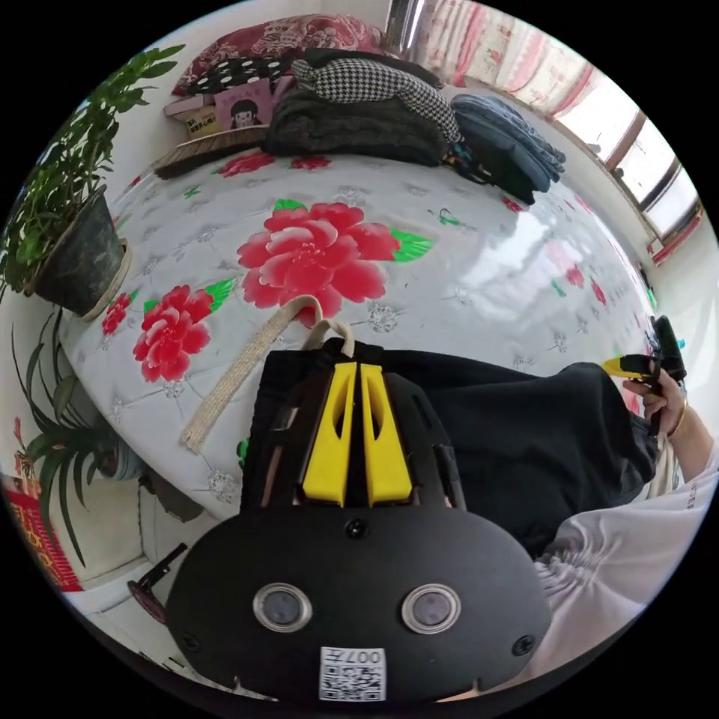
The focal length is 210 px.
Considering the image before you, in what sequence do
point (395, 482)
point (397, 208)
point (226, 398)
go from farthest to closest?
1. point (397, 208)
2. point (226, 398)
3. point (395, 482)

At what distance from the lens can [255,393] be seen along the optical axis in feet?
0.598

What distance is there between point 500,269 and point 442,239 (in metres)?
0.103

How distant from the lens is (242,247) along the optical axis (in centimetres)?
22.9

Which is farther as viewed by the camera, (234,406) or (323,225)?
(323,225)

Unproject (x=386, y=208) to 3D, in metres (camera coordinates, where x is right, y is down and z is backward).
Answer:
(0.037, -0.237, -0.269)

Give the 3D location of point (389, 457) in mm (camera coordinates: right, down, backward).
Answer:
(10, 33, -71)

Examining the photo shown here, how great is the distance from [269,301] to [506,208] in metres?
0.536

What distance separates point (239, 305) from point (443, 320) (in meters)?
0.230

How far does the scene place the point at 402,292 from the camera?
228mm

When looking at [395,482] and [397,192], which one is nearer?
[395,482]

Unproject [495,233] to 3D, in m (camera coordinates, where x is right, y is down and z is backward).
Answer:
(0.242, -0.237, -0.291)

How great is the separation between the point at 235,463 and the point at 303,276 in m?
0.206

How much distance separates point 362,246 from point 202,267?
21.7cm

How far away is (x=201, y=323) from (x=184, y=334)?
0.082ft

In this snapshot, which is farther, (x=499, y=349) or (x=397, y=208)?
(x=397, y=208)

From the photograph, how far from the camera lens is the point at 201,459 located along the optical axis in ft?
0.511

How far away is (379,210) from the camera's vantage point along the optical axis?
0.265m

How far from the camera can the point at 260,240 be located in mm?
233

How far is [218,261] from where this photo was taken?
221mm

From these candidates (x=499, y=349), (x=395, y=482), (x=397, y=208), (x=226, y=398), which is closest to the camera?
(x=395, y=482)

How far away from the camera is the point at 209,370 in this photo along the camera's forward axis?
0.184m

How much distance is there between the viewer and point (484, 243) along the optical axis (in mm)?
276
